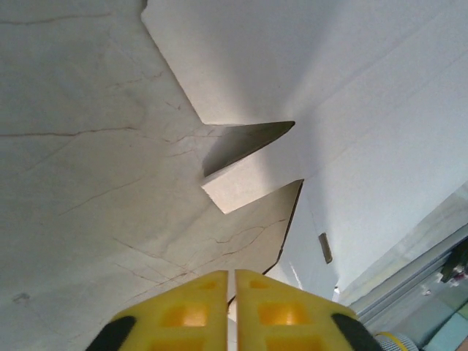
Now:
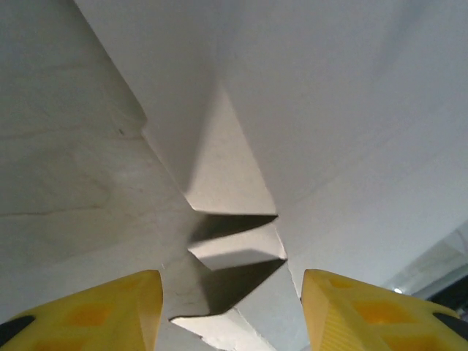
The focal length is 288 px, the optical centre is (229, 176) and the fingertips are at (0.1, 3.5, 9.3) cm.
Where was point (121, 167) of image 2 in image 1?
[157, 76]
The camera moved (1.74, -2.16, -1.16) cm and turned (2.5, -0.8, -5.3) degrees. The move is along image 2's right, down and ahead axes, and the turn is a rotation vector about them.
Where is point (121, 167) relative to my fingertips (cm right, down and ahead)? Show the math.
Match in image 1: (157, 76)
Lens distortion: small
With the camera's turn undone = (157, 76) rotated by (-2.5, 0.8, 5.3) degrees = (171, 84)
Disparity in y = 84 - 167 = -83 px
Pixels from centre = 84 - 176 = -92 px
Depth = (focal length * move down - pixels from centre * move ahead) / disparity = (288 * (-2.16) - (-92) * (-1.16)) / (-83) = (-622.08 - 106.72) / (-83) = -728.8 / (-83) = 8.8 cm
Right of the camera = (x - centre x) * depth / focal length = (121 - 229) * 8.8 / 288 = -3.3 cm
Down from the camera = (y - centre y) * depth / focal length = (167 - 176) * 8.8 / 288 = -0.3 cm
Offset = (right, down, depth) - fingertips = (-3.3, -0.3, 8.8) - (0.1, 3.5, 9.3) = (-3.4, -3.8, -0.5) cm
Between the fingers? no
